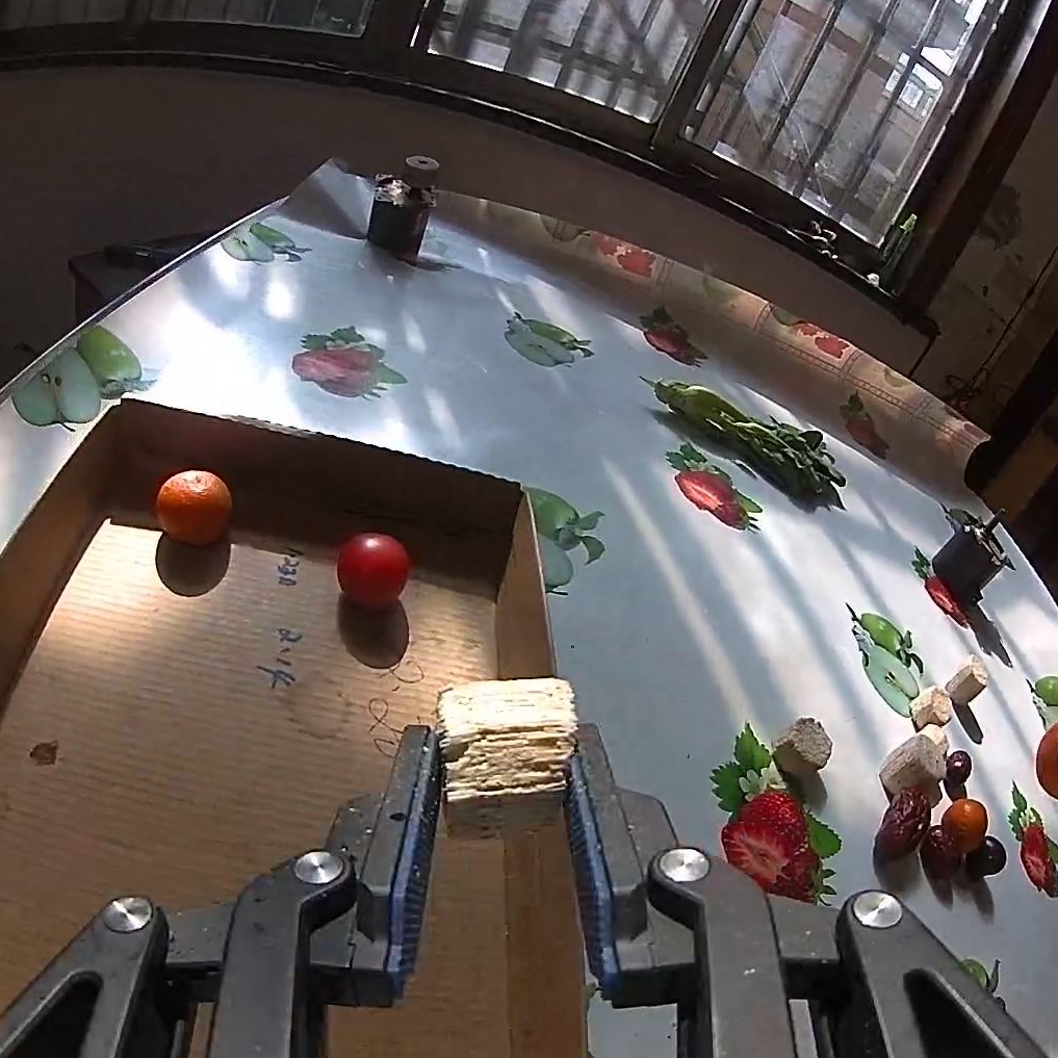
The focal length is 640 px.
farther from camera: the red tomato or the cardboard box at pixel (153, 717)?
red tomato
Looking at the red tomato, how wide is it? I need it in millimetres.
29
depth from camera for the orange at pixel (194, 500)
I need it in millimetres.
238
